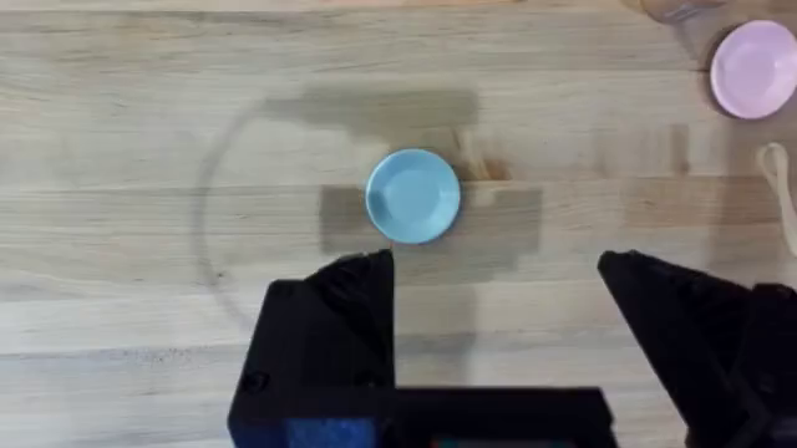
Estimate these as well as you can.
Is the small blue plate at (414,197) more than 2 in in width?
yes
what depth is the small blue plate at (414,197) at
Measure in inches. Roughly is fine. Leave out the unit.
15
